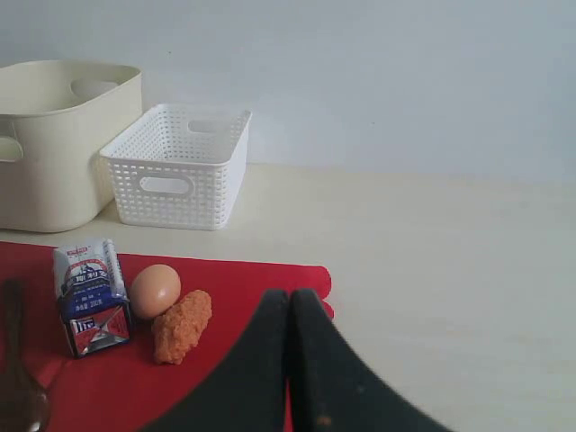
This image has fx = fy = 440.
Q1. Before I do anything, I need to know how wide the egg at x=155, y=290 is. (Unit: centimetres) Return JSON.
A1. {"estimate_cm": 4.9}

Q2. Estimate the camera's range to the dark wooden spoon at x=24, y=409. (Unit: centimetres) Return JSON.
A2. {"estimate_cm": 29.8}

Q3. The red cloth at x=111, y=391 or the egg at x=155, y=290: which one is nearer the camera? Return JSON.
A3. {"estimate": "red cloth"}

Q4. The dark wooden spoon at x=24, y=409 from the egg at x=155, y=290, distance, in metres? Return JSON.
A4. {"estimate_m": 0.118}

